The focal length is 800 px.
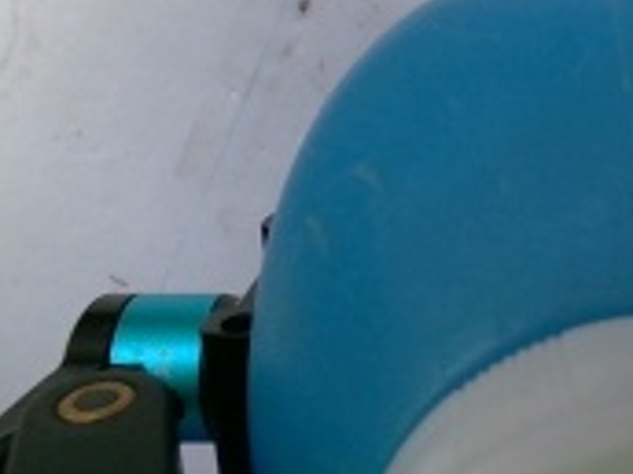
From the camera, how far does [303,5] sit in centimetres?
21.3

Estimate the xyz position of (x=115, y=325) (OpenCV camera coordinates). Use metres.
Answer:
(-0.025, 0.011, 0.110)

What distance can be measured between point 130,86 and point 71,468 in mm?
162

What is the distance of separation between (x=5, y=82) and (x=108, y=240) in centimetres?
4.9

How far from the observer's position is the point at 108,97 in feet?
0.753

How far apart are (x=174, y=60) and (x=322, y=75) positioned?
3.9 centimetres

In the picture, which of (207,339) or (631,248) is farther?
(207,339)

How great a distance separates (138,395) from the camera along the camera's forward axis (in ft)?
0.302

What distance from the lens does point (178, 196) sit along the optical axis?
0.762ft

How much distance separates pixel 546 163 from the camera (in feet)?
0.264

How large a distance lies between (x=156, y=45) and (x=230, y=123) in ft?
0.089

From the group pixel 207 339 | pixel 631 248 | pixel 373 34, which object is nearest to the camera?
pixel 631 248

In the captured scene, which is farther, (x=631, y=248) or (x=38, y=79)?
(x=38, y=79)

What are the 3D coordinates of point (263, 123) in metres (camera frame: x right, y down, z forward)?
(-0.013, -0.031, 0.223)

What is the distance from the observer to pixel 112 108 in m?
0.230

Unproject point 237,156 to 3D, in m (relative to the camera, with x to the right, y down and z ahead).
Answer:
(-0.020, -0.022, 0.226)

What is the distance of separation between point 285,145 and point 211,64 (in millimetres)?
28

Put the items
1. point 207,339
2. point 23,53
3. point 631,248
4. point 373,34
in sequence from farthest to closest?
point 23,53 > point 373,34 > point 207,339 > point 631,248

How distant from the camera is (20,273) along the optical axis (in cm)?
24.7

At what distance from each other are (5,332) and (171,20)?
103 mm

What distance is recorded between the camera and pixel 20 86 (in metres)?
0.234

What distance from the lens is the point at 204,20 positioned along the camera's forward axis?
0.720 ft
